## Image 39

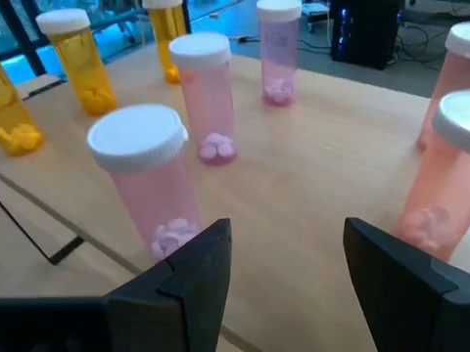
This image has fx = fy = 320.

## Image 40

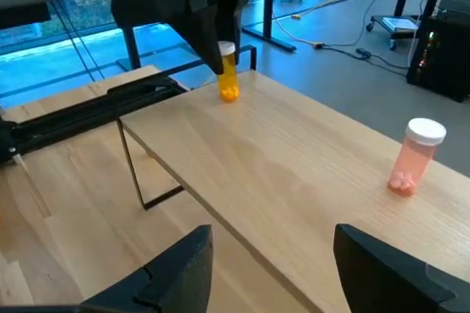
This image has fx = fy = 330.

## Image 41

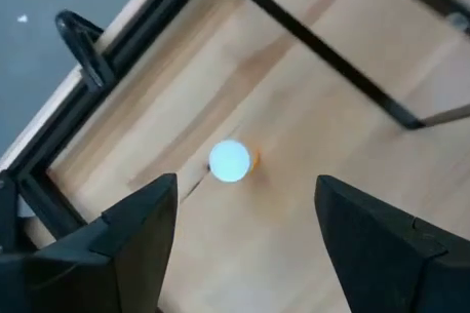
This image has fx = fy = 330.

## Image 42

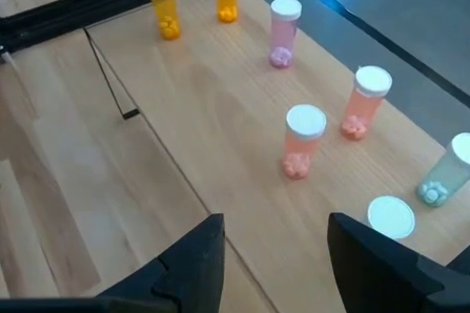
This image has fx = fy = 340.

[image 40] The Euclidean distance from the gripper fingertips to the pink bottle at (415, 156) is nineteen centimetres.
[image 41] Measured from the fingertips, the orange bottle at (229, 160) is ten centimetres away.
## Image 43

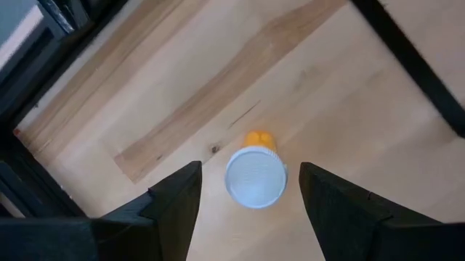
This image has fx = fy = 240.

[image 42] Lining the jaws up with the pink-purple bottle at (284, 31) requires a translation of two centimetres right and six centimetres up.
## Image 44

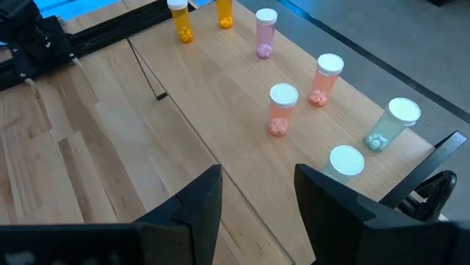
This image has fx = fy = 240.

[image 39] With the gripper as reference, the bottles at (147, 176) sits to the left.
